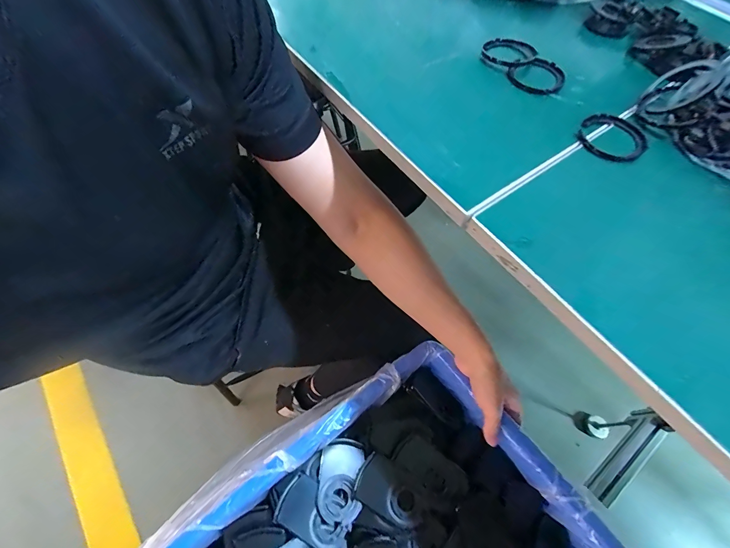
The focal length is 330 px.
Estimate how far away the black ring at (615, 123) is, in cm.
26.8
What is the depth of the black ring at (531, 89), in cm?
30.7
